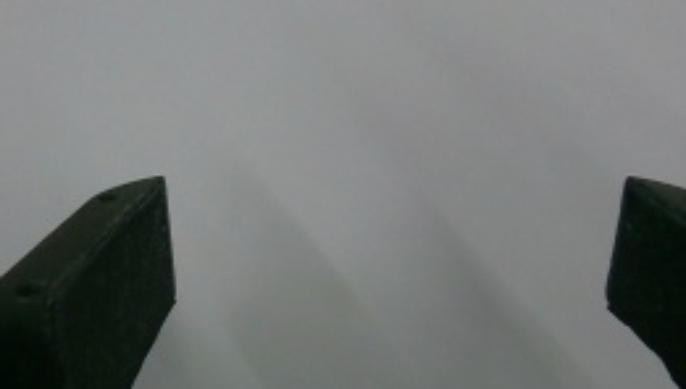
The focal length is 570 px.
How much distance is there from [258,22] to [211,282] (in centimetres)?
7.2

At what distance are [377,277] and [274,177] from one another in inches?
1.31

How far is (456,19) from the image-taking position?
0.532 feet

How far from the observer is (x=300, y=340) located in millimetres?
121

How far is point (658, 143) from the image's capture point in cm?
15.3

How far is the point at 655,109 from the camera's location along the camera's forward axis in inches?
6.23

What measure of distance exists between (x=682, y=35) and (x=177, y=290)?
16.2cm

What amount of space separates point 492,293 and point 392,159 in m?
0.04

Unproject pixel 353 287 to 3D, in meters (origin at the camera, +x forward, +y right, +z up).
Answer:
(0.127, 0.002, -0.020)

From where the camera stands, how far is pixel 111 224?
7.7 cm

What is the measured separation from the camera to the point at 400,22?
0.520 feet

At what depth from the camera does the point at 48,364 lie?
0.06m

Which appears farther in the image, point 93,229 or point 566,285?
point 566,285

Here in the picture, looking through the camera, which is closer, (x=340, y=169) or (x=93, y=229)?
(x=93, y=229)

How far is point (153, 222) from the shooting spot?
0.09 m

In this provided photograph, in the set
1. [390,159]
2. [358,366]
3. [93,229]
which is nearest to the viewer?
[93,229]

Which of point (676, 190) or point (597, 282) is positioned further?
point (597, 282)

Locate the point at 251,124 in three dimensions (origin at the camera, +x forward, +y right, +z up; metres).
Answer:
(0.140, -0.023, 0.017)

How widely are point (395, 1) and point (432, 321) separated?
91 mm

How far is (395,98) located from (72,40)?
8.4cm

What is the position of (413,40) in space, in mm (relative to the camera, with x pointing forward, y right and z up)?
(157, 20, 43)

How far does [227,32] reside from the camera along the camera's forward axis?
0.15 meters

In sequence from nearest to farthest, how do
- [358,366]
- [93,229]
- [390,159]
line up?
[93,229], [358,366], [390,159]
